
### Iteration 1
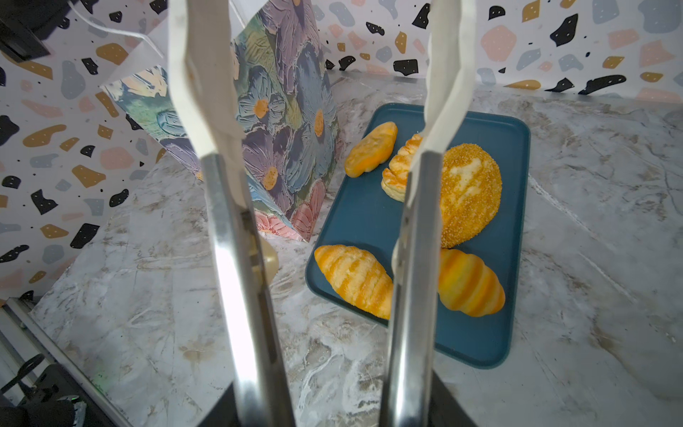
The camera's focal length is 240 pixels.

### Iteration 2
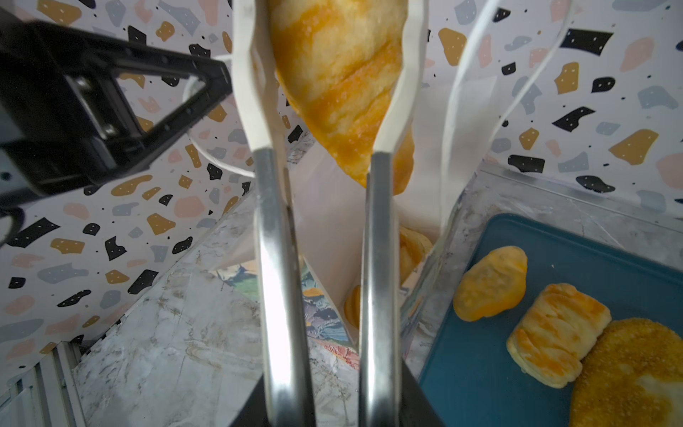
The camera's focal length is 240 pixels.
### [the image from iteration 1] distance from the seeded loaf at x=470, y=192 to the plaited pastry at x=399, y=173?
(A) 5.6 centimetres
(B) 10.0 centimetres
(B)

